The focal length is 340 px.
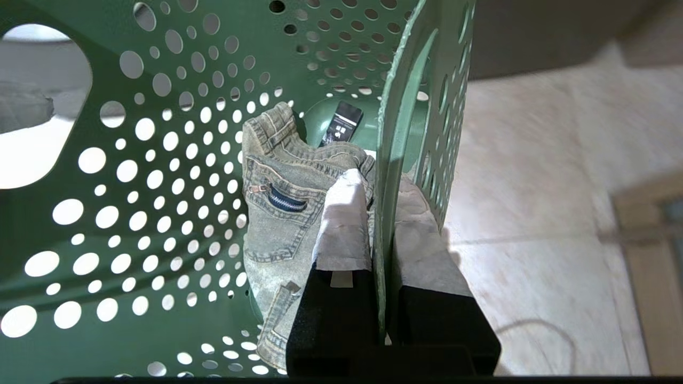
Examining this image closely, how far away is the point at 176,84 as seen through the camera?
0.921ft

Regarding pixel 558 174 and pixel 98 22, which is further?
pixel 558 174

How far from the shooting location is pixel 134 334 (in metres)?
0.264

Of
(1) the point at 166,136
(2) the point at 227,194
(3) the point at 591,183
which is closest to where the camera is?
(1) the point at 166,136

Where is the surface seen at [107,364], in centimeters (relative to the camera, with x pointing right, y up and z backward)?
(-16.5, -12.3, -23.9)

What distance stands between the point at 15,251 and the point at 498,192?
0.796m

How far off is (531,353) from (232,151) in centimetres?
72.4

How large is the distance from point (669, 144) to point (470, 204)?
1.171ft

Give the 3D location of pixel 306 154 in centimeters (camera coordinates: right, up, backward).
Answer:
(-4.0, 4.2, -38.6)

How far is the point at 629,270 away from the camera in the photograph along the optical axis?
0.722 meters

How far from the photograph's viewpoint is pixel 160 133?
28.0cm

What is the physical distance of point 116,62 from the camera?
233 mm

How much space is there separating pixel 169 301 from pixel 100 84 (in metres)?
0.183

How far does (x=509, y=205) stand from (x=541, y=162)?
0.116 metres

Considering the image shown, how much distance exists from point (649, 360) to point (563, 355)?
0.533ft

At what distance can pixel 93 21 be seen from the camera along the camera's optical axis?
0.217 m

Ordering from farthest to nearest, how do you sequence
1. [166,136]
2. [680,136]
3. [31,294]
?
[680,136]
[166,136]
[31,294]

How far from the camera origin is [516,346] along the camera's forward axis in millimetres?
709

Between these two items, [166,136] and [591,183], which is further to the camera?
[591,183]

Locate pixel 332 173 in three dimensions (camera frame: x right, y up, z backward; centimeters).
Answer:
(-1.0, 1.9, -37.0)

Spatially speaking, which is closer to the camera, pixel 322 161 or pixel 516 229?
pixel 322 161

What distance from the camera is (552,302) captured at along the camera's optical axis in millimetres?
723

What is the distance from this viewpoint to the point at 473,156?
79.3 cm
